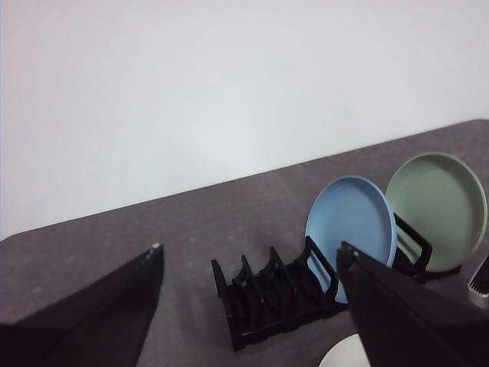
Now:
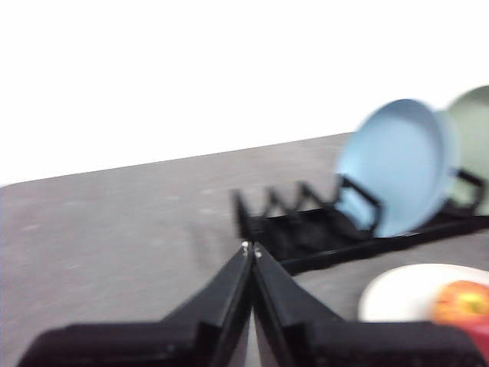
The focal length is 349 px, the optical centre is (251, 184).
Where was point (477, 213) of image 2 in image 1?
[424, 269]
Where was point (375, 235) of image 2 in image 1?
[334, 298]
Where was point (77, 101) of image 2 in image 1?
[68, 156]
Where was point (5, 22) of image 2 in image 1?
out of view
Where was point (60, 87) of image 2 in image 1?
[51, 146]
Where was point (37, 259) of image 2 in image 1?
hidden
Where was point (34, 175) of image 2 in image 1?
[36, 223]
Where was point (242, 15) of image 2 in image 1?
[217, 64]
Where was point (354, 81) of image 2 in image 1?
[329, 110]
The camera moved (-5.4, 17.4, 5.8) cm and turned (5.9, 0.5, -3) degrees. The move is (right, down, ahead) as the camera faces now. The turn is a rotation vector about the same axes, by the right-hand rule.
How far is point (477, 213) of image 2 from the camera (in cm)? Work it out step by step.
In image 1: (424, 269)
Lens distortion: small
With the camera's turn undone = (424, 269) rotated by (-5.9, -0.5, 3) degrees = (420, 317)
Shift in y = 317 - 213 = 104 px
Pixels from centre = 317 - 184 = 133 px
Depth = (focal length * move down - pixels from centre * move ahead) / shift = (349 * 17.4 - 133 * 5.8) / 104 = (6072.6 - 771.4) / 104 = 5301.2 / 104 = 51.0 cm
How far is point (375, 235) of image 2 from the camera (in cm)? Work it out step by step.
In image 1: (334, 298)
Lens distortion: small
With the camera's turn undone = (334, 298) rotated by (-5.9, -0.5, 3) degrees = (327, 343)
Shift in y = 343 - 235 = 108 px
Pixels from centre = 343 - 184 = 159 px
Depth = (focal length * move down - pixels from centre * move ahead) / shift = (349 * 17.4 - 159 * 5.8) / 108 = (6072.6 - 922.2) / 108 = 5150.4 / 108 = 47.7 cm
